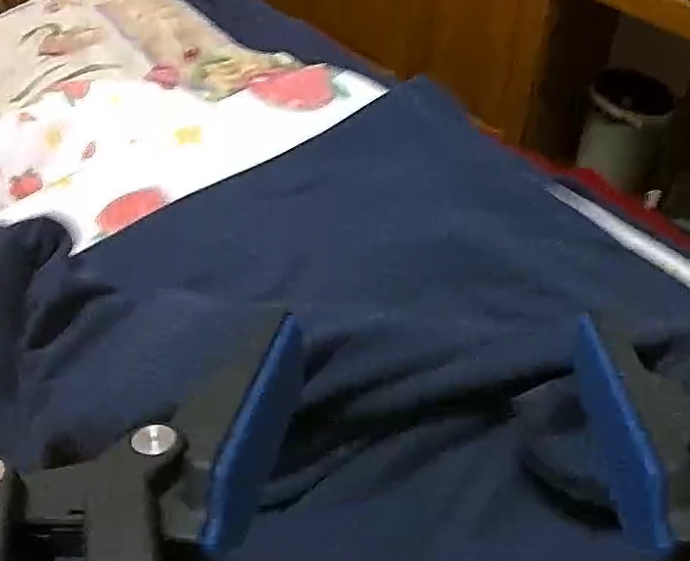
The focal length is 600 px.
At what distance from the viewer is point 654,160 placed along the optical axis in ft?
4.334

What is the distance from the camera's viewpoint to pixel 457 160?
330 mm

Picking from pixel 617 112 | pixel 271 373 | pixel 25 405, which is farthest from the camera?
pixel 617 112

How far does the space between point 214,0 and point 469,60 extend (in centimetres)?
61.9

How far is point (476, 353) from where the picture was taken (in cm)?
22.9

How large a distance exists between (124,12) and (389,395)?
1.143 meters

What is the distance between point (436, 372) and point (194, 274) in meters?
0.138

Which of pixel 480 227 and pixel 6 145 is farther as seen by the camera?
pixel 6 145

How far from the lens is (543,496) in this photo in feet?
0.732

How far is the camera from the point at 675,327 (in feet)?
0.810

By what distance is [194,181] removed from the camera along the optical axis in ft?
1.154

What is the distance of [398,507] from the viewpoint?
226 millimetres

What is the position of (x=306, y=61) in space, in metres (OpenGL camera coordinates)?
(-0.069, 0.354, -0.948)

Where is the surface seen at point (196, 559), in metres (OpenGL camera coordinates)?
(-0.020, -0.037, -0.073)

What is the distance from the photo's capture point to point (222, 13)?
1084mm

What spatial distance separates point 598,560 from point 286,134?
303mm

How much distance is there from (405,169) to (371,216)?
3.6 centimetres

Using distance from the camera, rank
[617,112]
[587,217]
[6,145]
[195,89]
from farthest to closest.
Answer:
[617,112]
[195,89]
[6,145]
[587,217]

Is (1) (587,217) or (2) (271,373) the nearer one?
(2) (271,373)

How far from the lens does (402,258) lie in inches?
11.62

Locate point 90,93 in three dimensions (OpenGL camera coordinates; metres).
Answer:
(-0.341, 0.228, -0.720)

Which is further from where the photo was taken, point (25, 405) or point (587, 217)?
point (587, 217)

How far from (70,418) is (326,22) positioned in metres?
1.660
